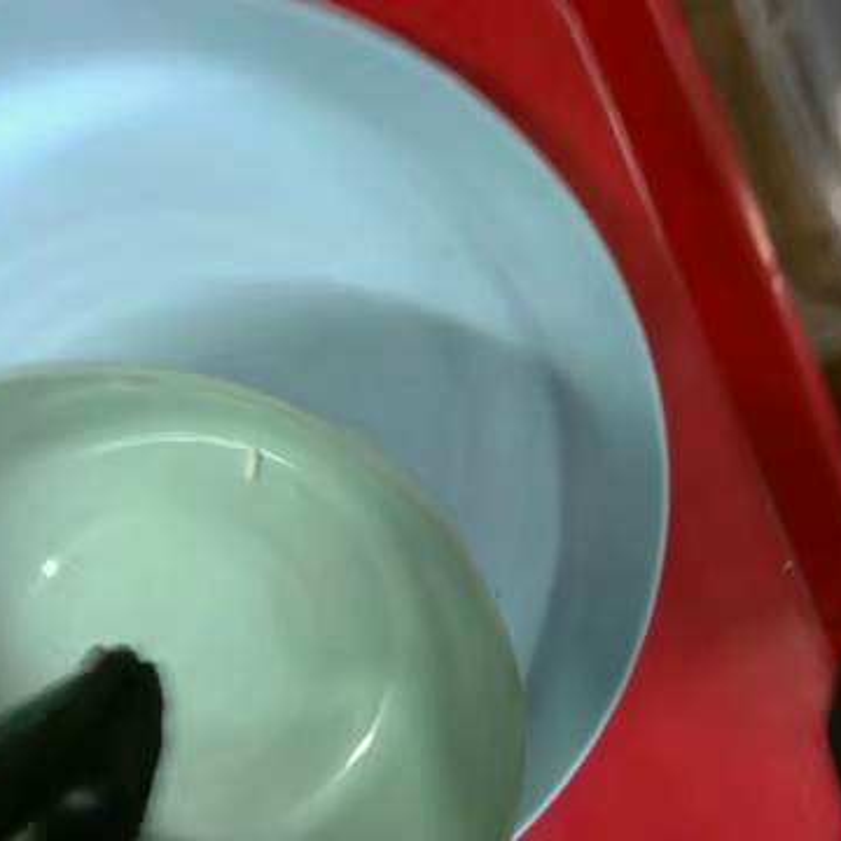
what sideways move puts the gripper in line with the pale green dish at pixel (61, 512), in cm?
Left: 7.9 cm.

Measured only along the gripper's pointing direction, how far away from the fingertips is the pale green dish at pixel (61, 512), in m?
0.045 m.

